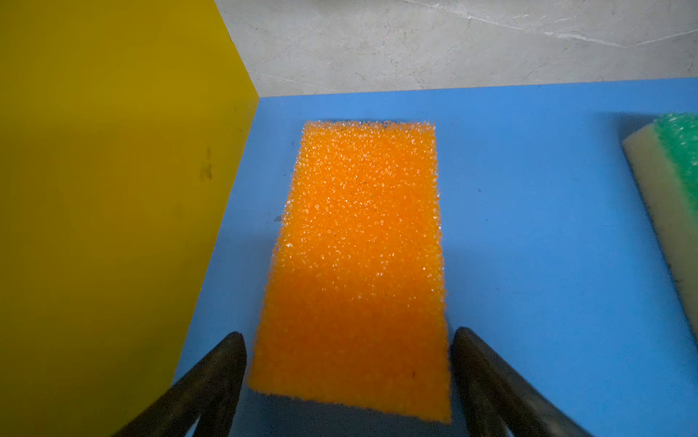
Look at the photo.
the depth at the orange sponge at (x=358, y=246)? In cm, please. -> roughly 10 cm
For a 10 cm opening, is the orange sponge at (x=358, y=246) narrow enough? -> yep
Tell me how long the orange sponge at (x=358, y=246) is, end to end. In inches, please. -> roughly 5 in
